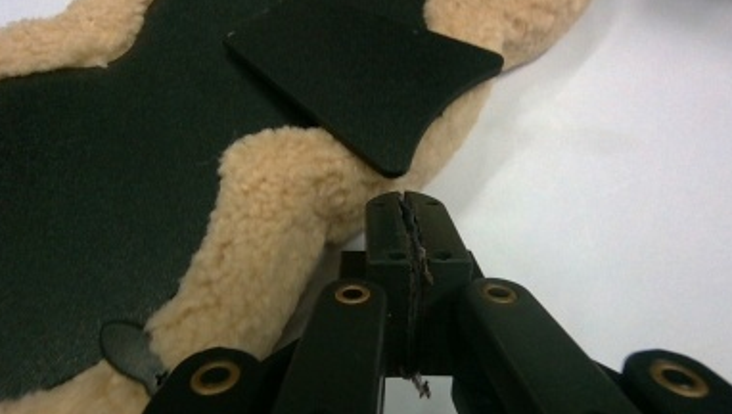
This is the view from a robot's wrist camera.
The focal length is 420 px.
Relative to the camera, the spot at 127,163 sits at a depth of 10.7 cm.
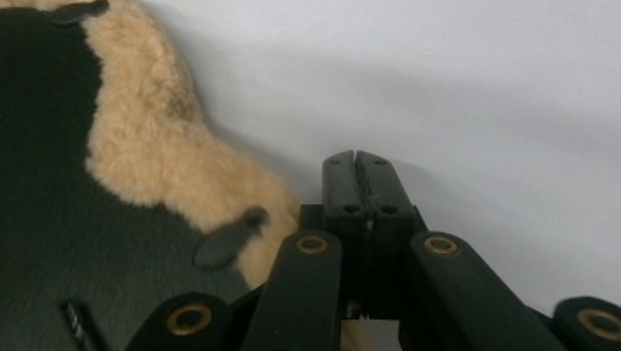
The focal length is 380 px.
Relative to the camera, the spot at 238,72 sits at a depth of 14.0 cm.
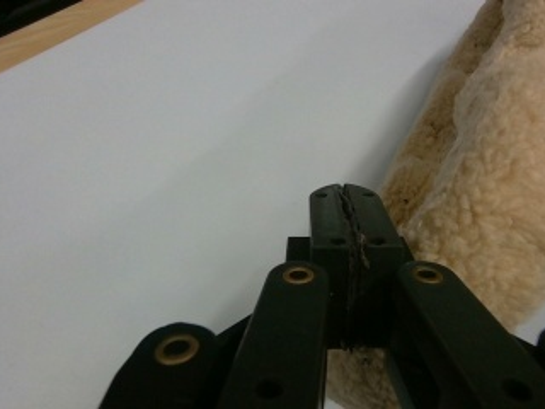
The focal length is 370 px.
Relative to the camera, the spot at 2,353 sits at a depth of 18.7 cm.
